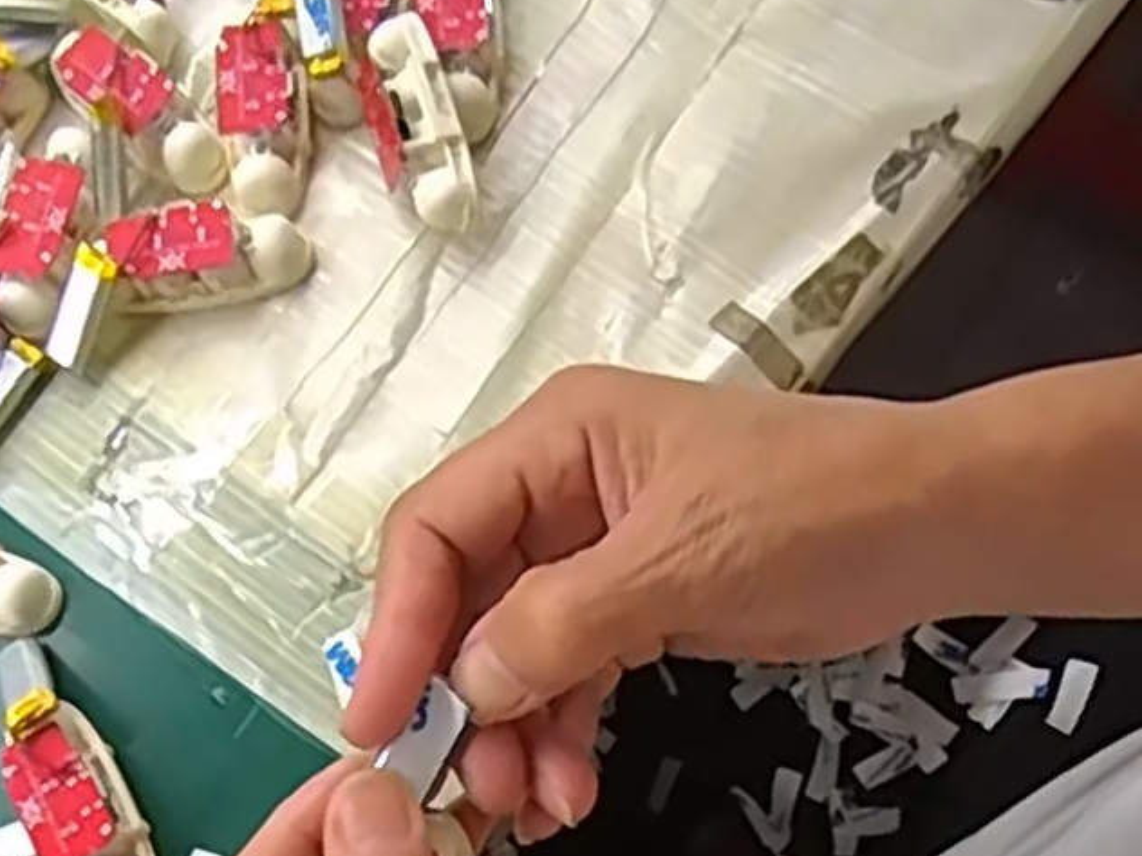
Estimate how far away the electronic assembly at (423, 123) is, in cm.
35.9
